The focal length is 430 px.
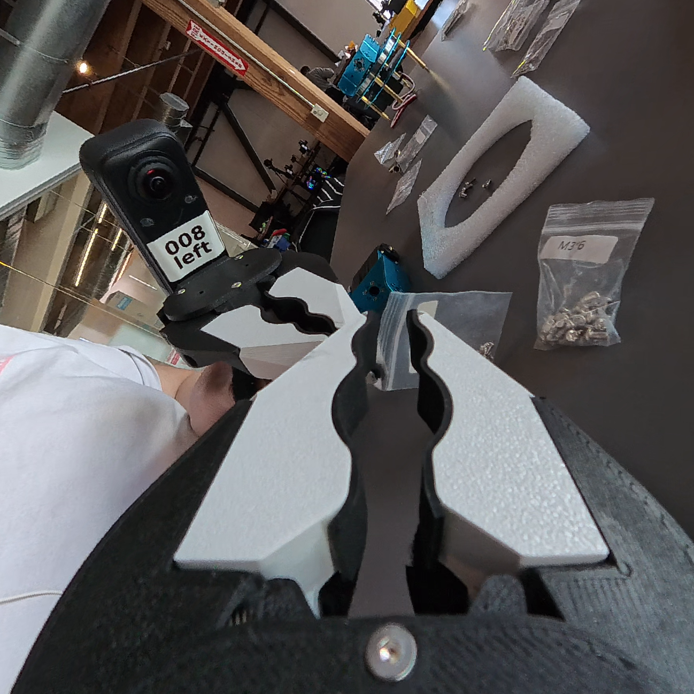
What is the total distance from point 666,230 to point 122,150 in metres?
0.236

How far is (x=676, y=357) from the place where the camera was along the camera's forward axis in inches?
4.61

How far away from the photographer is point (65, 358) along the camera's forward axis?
369mm

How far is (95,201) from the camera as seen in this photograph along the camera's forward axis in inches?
182.26

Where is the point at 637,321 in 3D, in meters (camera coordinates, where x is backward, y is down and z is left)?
(-0.134, -0.009, -0.099)

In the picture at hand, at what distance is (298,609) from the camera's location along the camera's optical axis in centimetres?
5.8

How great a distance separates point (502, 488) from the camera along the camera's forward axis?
71 millimetres

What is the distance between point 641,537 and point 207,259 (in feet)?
0.873

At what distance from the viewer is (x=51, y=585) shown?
23.3cm

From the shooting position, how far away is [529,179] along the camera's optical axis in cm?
22.8

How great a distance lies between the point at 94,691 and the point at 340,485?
0.129ft

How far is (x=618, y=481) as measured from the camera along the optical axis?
0.070 m

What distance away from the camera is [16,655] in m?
0.209

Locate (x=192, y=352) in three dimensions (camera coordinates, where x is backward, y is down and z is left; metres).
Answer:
(-0.211, 0.003, 0.069)

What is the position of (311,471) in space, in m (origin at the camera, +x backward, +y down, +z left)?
(-0.079, 0.023, 0.006)
